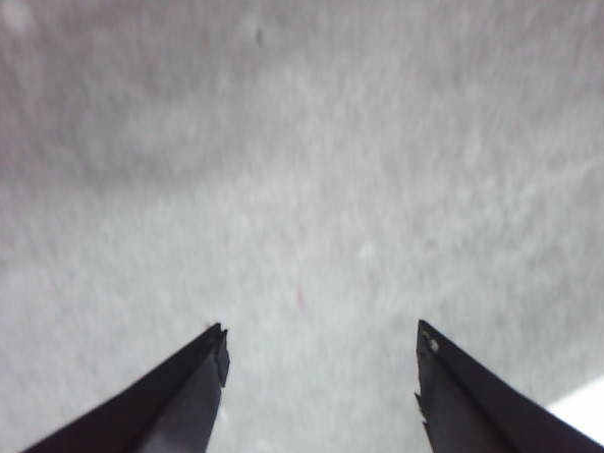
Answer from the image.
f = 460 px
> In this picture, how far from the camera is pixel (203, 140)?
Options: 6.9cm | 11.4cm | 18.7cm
18.7cm
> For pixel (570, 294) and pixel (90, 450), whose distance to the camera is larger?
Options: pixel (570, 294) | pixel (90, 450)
pixel (570, 294)
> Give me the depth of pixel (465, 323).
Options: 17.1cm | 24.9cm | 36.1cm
24.9cm
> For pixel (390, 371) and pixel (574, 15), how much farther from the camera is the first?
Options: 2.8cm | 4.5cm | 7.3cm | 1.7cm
4.5cm
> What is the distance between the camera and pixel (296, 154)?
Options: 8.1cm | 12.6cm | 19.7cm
19.7cm
